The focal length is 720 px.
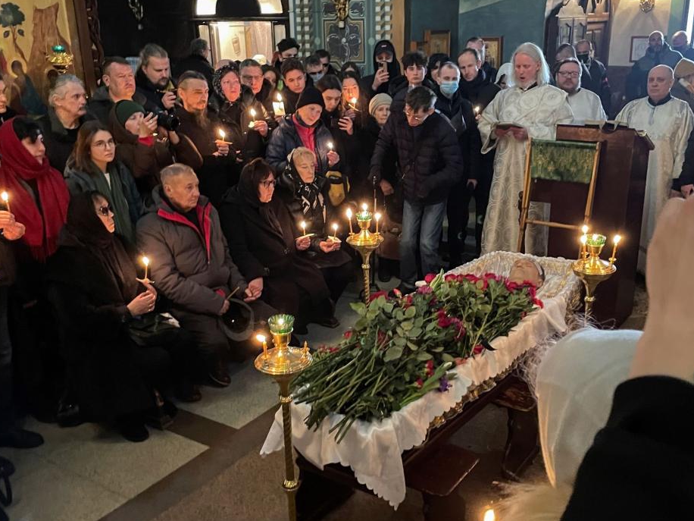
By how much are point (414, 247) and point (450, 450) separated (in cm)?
329

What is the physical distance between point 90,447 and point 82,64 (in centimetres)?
501

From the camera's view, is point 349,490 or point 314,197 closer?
point 349,490

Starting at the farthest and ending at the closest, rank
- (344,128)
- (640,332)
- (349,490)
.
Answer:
(344,128) → (349,490) → (640,332)

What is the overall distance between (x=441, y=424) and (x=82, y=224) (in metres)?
2.24

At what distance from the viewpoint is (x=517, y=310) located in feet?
12.6

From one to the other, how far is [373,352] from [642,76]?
9.22 meters

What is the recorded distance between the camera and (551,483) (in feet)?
3.58

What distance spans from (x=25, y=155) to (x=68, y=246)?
651mm

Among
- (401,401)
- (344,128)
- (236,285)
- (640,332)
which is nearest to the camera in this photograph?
(640,332)

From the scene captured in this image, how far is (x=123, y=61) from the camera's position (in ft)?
17.4

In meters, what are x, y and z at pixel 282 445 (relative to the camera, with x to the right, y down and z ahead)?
(-0.29, 0.82, 3.20)

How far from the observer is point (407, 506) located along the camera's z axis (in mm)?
3512

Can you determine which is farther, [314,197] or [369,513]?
[314,197]

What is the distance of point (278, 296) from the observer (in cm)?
526

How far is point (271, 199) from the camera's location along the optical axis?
17.6 ft

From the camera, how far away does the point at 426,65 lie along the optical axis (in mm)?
6960

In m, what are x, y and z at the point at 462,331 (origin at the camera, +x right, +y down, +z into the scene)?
(0.56, 0.35, 3.50)

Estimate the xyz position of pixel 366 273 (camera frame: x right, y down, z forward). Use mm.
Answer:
(113, 76, 4185)

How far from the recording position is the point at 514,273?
4.45 m

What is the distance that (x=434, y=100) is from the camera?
5.96 m

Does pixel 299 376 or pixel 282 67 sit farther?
pixel 282 67

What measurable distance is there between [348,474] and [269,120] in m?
4.22
